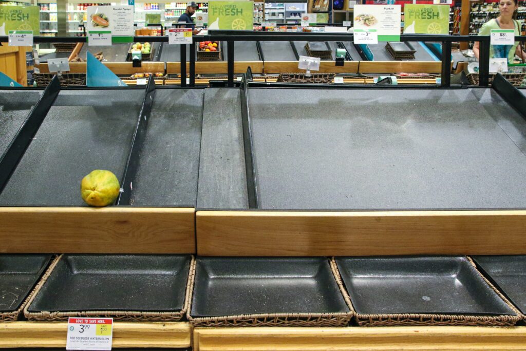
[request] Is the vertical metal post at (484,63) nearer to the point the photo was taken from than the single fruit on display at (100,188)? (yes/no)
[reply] no
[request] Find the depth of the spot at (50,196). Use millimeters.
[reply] I'd say 2384 mm.
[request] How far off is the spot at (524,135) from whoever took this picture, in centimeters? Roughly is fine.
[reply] It's roughly 274 cm from the lens.
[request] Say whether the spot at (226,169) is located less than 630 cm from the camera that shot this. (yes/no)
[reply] yes
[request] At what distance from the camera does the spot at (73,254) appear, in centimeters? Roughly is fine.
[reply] It's roughly 227 cm from the lens.
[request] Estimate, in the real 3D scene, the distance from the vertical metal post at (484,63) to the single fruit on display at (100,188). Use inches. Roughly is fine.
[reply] Estimated: 81 in.
